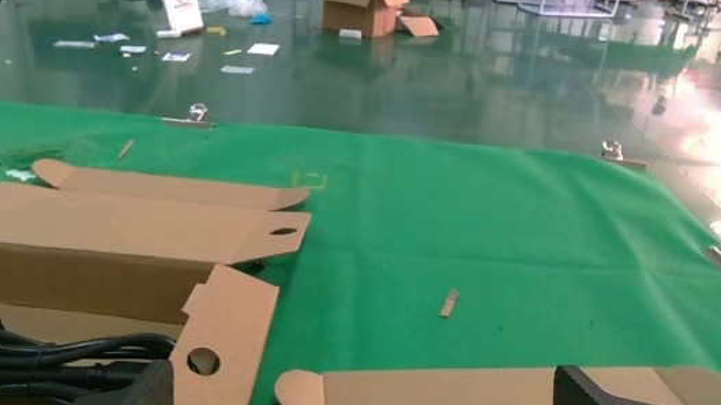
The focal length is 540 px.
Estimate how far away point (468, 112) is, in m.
2.936
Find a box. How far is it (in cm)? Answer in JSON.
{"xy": [365, 8], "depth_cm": 405.5}
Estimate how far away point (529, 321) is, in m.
0.437
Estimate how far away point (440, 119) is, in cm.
284.7
